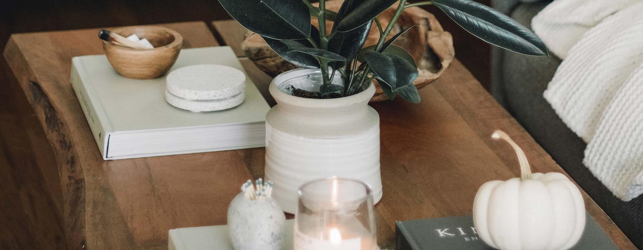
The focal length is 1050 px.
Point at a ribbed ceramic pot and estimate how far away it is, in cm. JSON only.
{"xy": [319, 137], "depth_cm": 115.4}
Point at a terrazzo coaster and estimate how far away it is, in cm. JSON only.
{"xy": [204, 103], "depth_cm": 137.2}
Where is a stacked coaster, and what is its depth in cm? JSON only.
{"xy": [205, 87], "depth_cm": 137.4}
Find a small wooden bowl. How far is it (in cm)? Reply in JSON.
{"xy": [144, 56], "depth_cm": 143.8}
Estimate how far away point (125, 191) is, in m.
1.25
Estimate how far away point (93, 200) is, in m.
1.23
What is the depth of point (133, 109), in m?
1.38
